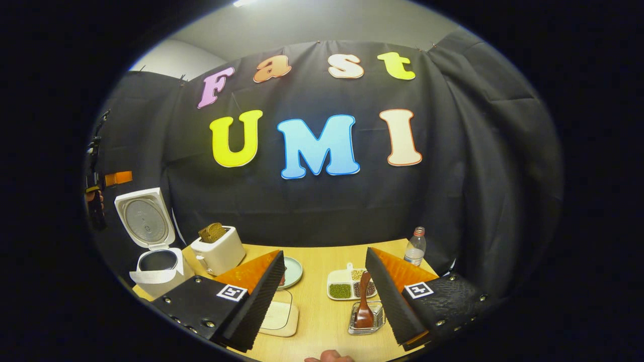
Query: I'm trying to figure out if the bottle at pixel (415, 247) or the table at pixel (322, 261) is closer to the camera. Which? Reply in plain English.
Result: Depth-wise, of the bottle at pixel (415, 247) and the table at pixel (322, 261), the nearer is the bottle.
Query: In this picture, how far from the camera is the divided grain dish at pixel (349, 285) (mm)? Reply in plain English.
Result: Relative to the camera, the divided grain dish at pixel (349, 285) sits at a depth of 398 mm.
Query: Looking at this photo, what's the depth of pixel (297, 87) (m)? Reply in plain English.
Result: Seen from the camera, pixel (297, 87) lies at a depth of 0.646 m.
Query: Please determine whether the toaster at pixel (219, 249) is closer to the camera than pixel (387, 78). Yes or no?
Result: yes
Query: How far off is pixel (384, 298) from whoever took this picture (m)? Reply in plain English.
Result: Seen from the camera, pixel (384, 298) lies at a depth of 0.077 m.
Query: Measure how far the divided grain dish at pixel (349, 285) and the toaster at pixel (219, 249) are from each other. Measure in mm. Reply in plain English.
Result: The distance separating the divided grain dish at pixel (349, 285) and the toaster at pixel (219, 249) is roughly 444 mm.
